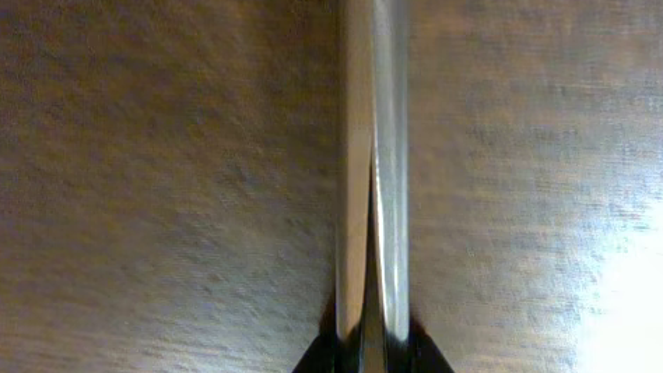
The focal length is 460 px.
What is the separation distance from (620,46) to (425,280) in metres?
0.052

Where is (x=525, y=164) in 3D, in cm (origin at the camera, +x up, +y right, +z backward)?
(0.4, 3.3, -7.5)

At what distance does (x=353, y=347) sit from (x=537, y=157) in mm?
52

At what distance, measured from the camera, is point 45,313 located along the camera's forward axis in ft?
0.327

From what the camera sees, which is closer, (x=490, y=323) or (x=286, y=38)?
(x=286, y=38)

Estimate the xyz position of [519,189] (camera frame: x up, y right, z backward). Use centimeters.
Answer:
(0.0, 3.3, -7.7)

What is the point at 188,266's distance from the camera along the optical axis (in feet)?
0.299

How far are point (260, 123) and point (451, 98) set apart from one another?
3.1 centimetres

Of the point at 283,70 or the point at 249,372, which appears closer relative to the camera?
the point at 283,70

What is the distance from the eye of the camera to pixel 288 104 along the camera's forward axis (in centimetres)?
7.4

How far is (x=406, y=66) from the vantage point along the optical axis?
0.228 feet

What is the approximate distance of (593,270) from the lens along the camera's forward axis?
83mm

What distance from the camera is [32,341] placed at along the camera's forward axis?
0.104 metres

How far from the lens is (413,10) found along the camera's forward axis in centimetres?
6.6

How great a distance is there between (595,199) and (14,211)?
10.6 cm

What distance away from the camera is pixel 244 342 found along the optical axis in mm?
99

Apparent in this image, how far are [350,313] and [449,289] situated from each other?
0.066ft

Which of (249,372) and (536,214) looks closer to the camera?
(536,214)

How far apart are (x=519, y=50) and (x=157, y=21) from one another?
0.055 m

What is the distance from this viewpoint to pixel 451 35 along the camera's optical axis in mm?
67

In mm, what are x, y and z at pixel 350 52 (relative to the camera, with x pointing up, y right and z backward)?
(20, 3, -69)
